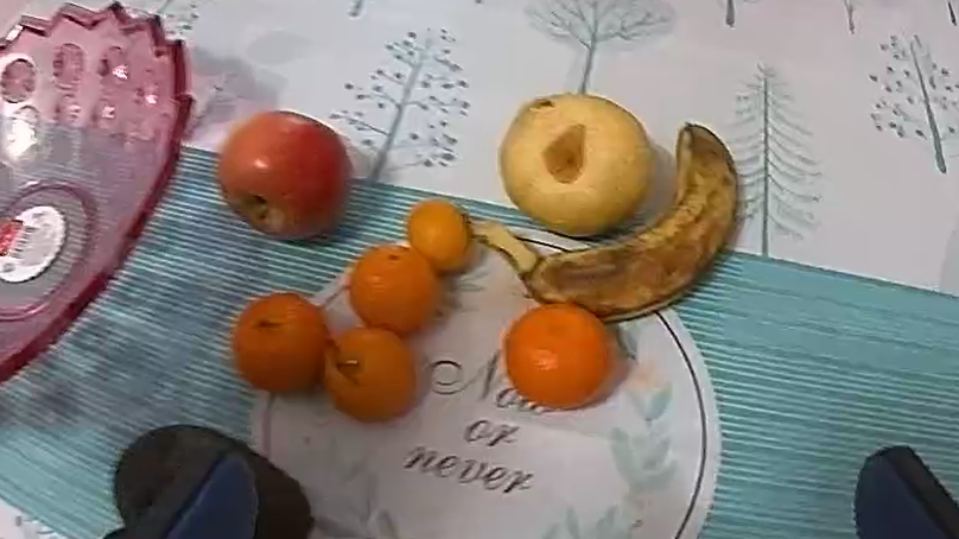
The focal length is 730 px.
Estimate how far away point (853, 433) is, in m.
0.304
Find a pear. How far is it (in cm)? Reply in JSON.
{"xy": [578, 164], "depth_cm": 33.0}
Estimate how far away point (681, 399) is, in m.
0.314
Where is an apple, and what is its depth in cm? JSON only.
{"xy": [283, 173], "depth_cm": 31.5}
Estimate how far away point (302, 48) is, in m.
0.442
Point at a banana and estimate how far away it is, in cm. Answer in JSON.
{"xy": [659, 241], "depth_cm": 32.6}
